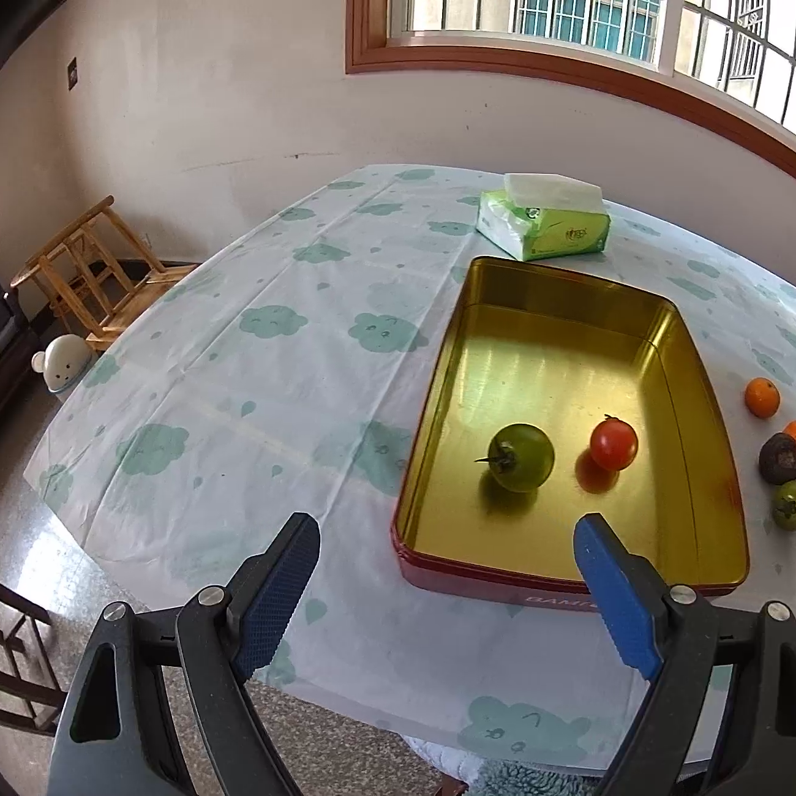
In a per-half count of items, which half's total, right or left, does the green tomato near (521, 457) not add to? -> left
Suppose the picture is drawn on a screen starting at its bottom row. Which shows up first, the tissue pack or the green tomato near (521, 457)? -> the green tomato
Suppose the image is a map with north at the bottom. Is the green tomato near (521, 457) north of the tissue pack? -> yes
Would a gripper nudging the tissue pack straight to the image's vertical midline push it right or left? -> left
